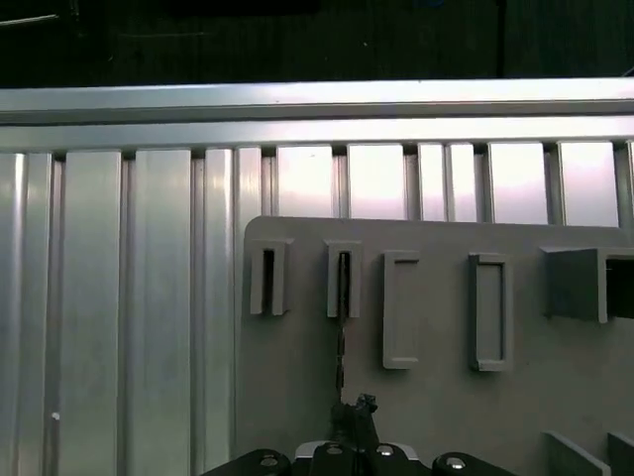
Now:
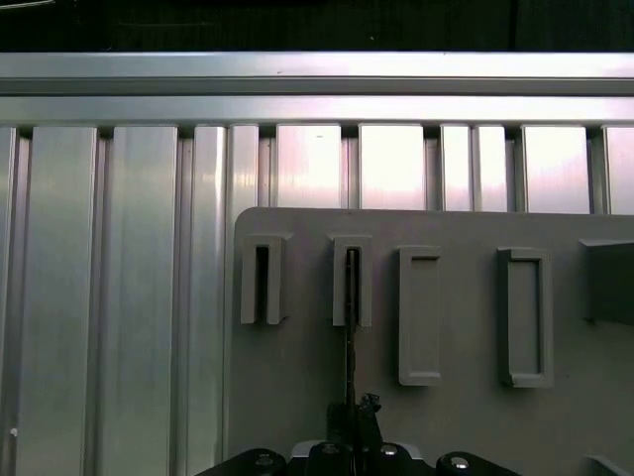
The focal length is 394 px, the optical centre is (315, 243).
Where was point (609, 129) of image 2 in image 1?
[563, 144]
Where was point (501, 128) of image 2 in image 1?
[470, 145]
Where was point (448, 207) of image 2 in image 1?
[425, 217]
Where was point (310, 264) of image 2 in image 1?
[307, 266]
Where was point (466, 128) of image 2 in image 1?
[439, 146]
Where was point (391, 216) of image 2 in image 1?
[376, 224]
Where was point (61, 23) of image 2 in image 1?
[64, 35]
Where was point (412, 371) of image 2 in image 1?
[394, 356]
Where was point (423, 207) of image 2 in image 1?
[404, 217]
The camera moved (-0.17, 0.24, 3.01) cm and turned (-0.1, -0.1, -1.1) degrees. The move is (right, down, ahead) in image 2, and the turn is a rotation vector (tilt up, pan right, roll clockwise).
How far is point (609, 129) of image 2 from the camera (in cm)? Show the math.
Same point in image 1: (563, 144)
Lens distortion: small
With the camera's turn undone = (563, 144) rotated by (0.1, 0.1, 1.1) degrees = (566, 148)
Shift in x = 566 - 609 = -43 px
Pixels from centre = 566 - 315 = 251 px
Depth = (focal length * move right - pixels from centre * move ahead) / shift = (394 * (-0.17) - 251 * 3.01) / (-43) = (-66.98 - 755.51) / (-43) = -822.49 / (-43) = 19.1 cm
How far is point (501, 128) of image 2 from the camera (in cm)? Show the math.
Same point in image 1: (470, 145)
Lens distortion: small
With the camera's turn undone = (470, 145) rotated by (0.1, 0.1, 1.1) degrees = (473, 147)
Shift in x = 473 - 501 = -28 px
Pixels from centre = 473 - 315 = 158 px
Depth = (focal length * move right - pixels from centre * move ahead) / shift = (394 * (-0.17) - 158 * 3.01) / (-28) = (-66.98 - 475.58) / (-28) = -542.56 / (-28) = 19.4 cm
